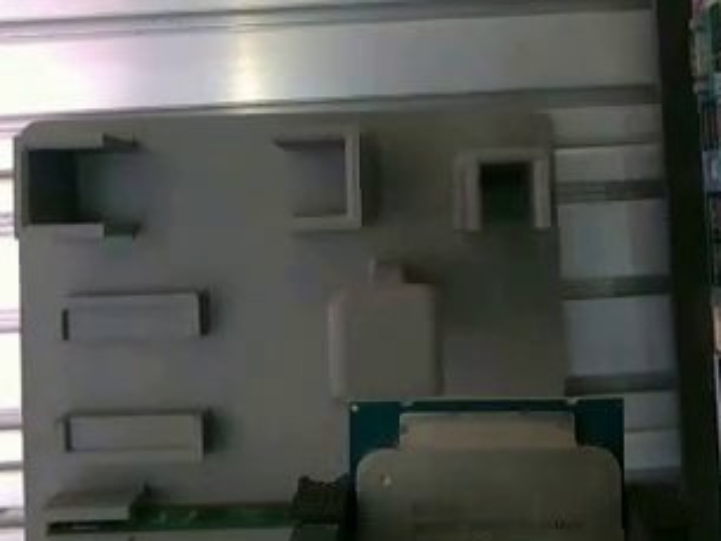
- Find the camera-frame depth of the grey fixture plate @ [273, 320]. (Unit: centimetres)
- Depth: 38.5 cm.
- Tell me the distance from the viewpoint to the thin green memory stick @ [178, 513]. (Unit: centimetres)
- Its depth is about 38.4 cm.
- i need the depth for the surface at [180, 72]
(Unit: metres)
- Around 0.386 m.
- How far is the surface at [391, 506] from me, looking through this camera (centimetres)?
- About 14.9 cm.
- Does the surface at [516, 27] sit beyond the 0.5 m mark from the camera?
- No.
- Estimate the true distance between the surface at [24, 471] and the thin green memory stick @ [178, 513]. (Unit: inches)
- roughly 2.6 in
